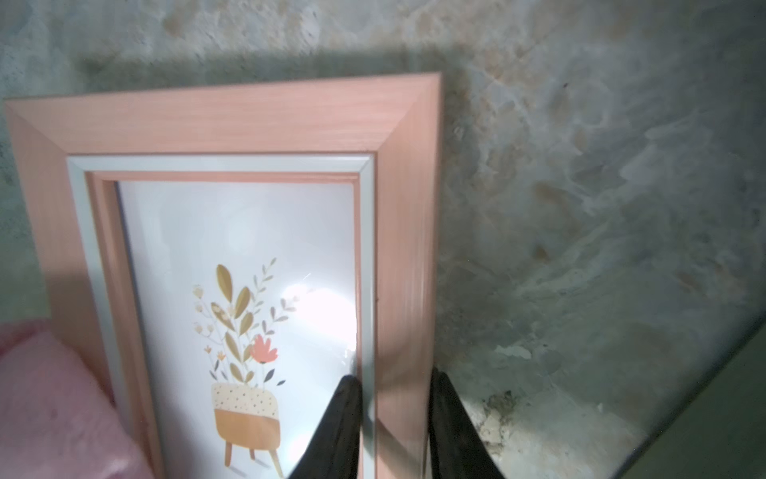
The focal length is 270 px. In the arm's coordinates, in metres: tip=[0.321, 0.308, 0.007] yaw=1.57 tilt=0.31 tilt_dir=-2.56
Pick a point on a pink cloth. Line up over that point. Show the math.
Pink cloth: at (76, 434)
Where the gripper would land: (387, 390)
Error right in the image ≈ -0.110 m
Error up in the image ≈ -0.016 m
Image right, in the arm's axes = (cos(yaw), sin(yaw)) = (cos(1.57), sin(1.57)) = (0.001, 1.000)
Image up, in the arm's axes = (-sin(yaw), cos(yaw)) = (-1.000, 0.001)
Move = error right × image right + error up × image up = -0.110 × (0.001, 1.000) + (-0.016) × (-1.000, 0.001) = (0.016, -0.110) m
Goal = tip + move = (0.321, 0.308) + (0.016, -0.110) = (0.337, 0.198) m
Distance to move = √(0.016² + (-0.110)²) = 0.111 m
Already lined up (within 0.02 m)? 0.111 ≥ 0.02, so no
